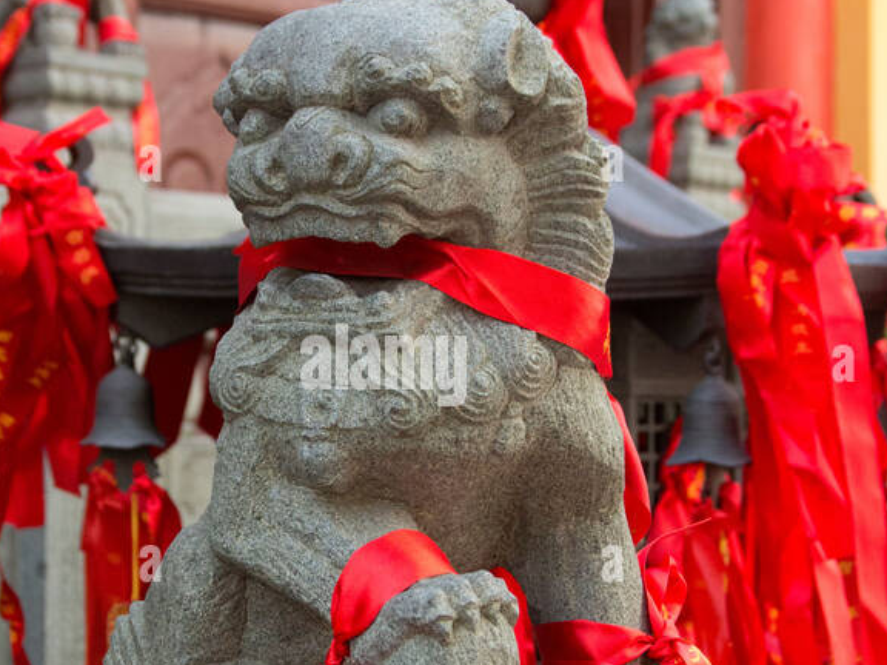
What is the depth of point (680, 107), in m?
4.113
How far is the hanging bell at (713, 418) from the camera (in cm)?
276.8
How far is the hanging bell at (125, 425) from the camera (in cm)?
288.9
